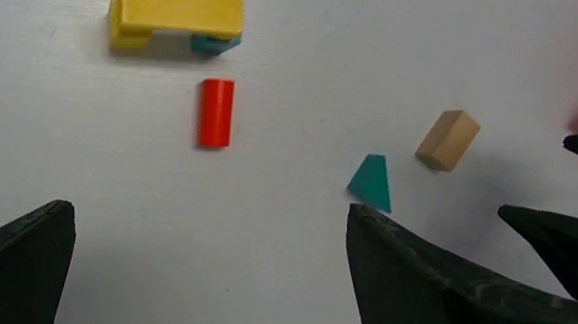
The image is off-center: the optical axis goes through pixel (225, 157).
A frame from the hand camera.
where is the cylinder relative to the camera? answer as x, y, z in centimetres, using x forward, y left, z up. (36.3, 0.6, 4.9)
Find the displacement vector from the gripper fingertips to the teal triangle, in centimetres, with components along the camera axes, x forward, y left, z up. (25.5, -12.2, -0.6)
